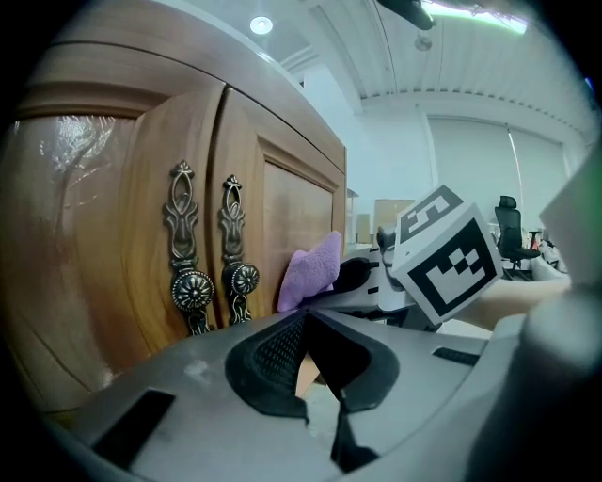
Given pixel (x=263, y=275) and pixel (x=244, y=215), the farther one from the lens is pixel (x=263, y=275).
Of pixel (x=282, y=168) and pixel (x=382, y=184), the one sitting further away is pixel (x=382, y=184).
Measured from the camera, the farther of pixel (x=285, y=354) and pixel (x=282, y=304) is pixel (x=282, y=304).
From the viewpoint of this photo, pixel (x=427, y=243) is 2.5 inches away.
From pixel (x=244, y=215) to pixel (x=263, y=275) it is 2.4 inches.
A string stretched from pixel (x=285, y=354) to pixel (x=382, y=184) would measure 95.1 inches.
